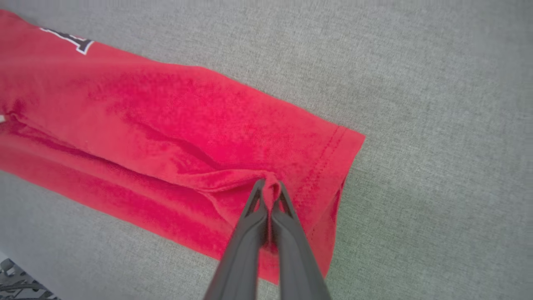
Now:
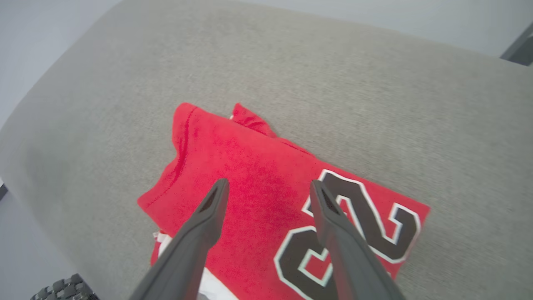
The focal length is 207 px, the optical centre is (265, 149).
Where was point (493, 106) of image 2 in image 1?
out of view
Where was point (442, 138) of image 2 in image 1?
[346, 14]
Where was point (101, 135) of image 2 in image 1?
out of view
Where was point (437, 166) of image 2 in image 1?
[336, 49]
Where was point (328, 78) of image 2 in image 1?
out of view
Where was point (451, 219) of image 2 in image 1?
[348, 109]
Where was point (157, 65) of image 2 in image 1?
out of view
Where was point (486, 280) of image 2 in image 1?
[386, 171]
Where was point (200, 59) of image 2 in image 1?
out of view
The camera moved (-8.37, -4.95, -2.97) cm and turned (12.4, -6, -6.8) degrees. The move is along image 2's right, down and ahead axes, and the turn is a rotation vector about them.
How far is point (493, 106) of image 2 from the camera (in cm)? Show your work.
Same point in image 1: out of view, so can't triangulate
Estimated depth ~ 20.7 cm
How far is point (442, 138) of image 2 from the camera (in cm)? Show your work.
Same point in image 1: (346, 14)
Lens distortion: small
Without the rotation = (346, 14) rotated by (-12.4, 6, 6.8) degrees = (374, 77)
Disparity in x = 374 - 442 = -68 px
Pixels from centre = 374 - 265 = 109 px
Depth = (focal length * move right - pixels from centre * move ahead) / disparity = (207 * (-8.37) - 109 * (-2.97)) / (-68) = (-1732.59 - (-323.73)) / (-68) = -1408.86 / (-68) = 20.7 cm
